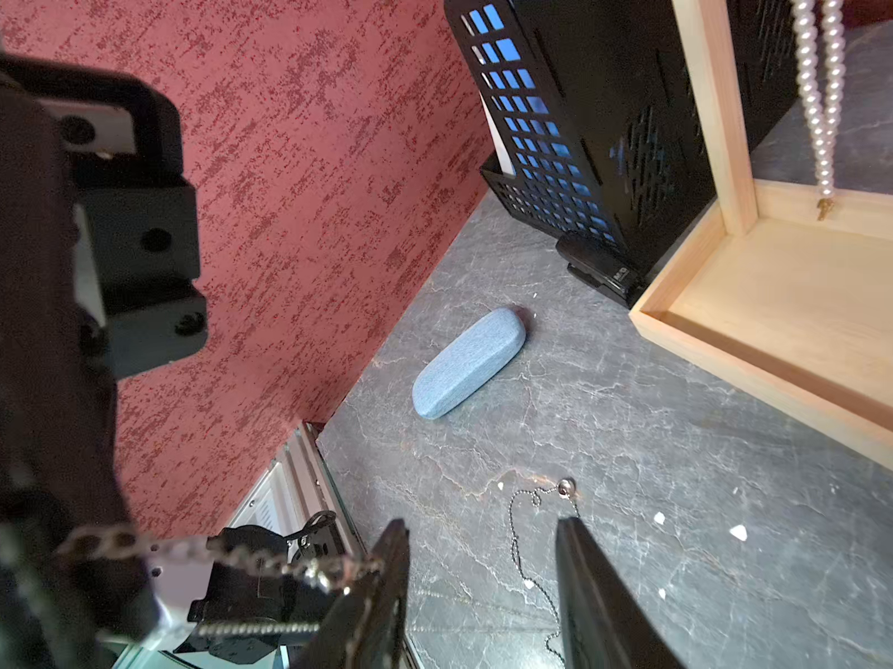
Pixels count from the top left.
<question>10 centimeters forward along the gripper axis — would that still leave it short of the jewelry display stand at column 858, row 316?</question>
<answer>yes</answer>
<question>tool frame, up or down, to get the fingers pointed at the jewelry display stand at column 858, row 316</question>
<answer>down</answer>
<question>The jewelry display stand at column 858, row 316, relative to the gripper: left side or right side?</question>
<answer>right</answer>
